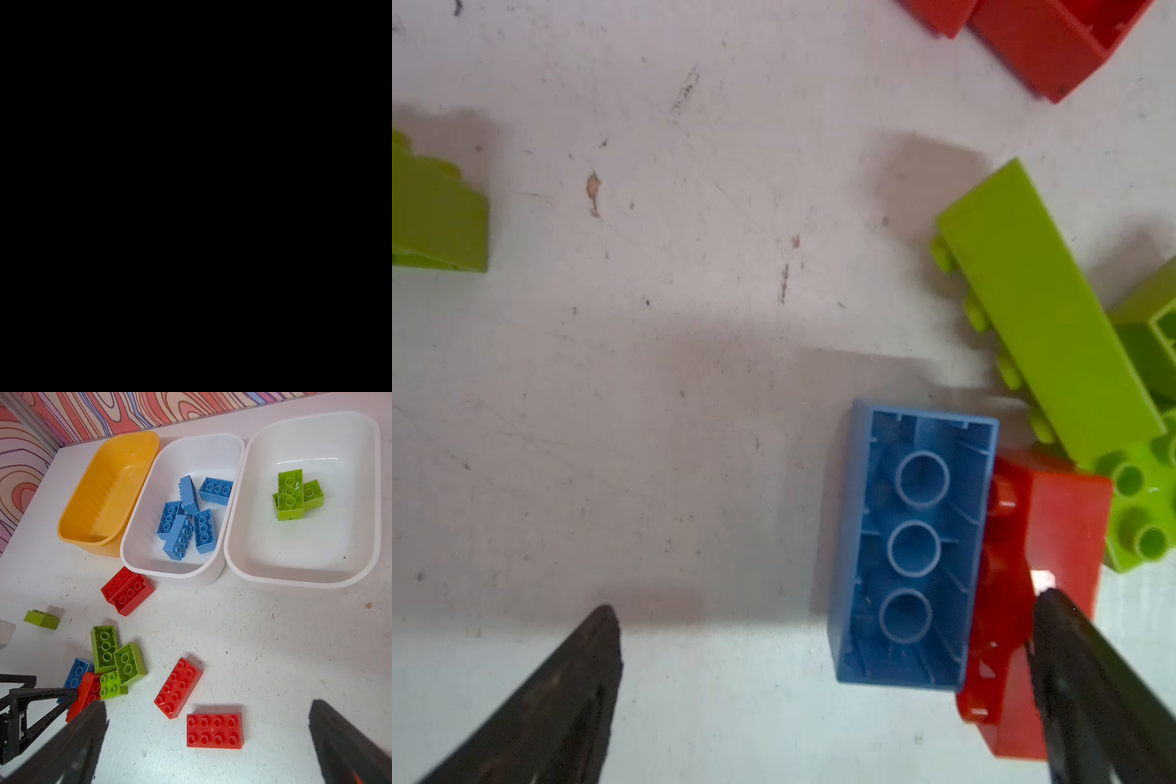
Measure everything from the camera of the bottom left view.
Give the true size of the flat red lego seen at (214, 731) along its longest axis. 6.6 centimetres
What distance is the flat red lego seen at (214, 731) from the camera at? 25.3 centimetres
